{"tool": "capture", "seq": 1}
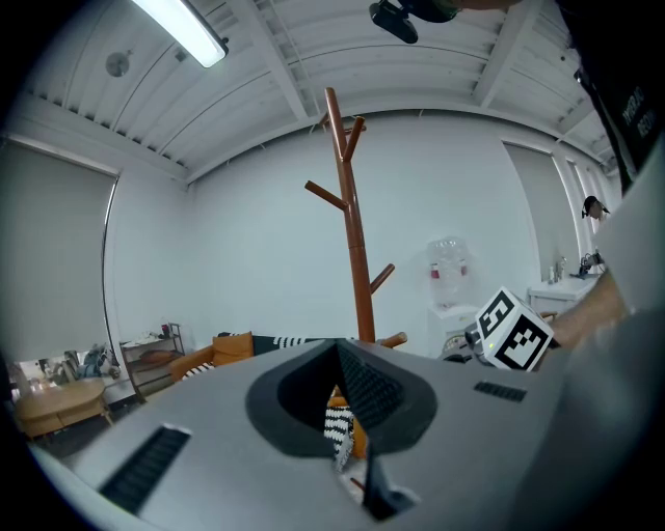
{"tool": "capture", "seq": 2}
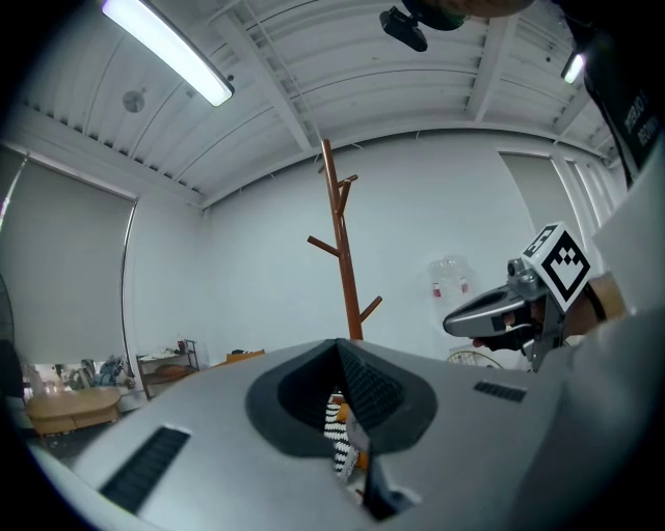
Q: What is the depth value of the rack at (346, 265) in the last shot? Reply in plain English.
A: The depth is 0.39m.
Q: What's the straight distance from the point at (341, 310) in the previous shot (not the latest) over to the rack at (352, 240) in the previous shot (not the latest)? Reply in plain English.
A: Around 1.01m, point to point.
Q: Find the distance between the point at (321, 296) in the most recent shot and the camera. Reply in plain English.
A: Approximately 1.36m.
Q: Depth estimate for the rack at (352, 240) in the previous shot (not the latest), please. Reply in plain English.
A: About 0.30m.
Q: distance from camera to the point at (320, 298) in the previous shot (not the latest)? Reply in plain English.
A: It's 1.26m away.
